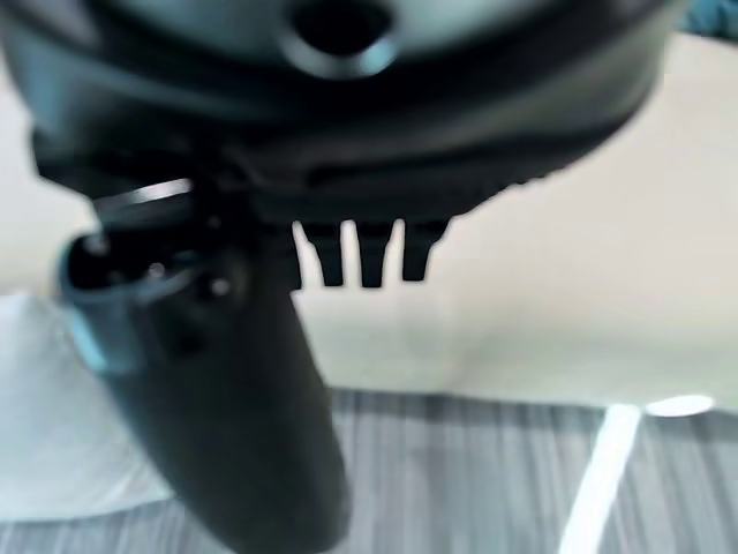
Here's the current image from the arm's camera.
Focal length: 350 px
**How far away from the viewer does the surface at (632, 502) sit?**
20 inches

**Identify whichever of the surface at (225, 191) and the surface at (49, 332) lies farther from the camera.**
The surface at (49, 332)

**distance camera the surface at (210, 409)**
3 inches

